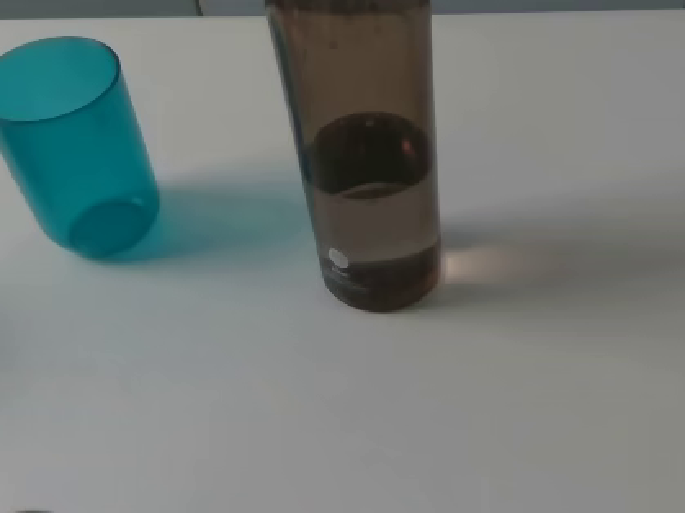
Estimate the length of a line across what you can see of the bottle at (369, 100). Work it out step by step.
Real size: about 5.7 cm
Edge pixels: (287, 104), (433, 97)
Size in pixels = sqrt((433 - 287)^2 + (104 - 97)^2) = 146 px
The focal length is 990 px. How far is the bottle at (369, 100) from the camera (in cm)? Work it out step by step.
Distance from the camera = focal length * real size / size in pixels = 990 * 5.7 / 146 = 38.7 cm
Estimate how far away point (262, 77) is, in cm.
59.6
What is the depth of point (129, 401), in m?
0.448
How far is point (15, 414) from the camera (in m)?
0.447
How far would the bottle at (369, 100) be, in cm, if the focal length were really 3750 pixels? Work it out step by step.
Distance from the camera = focal length * real size / size in pixels = 3750 * 5.7 / 146 = 146.4 cm
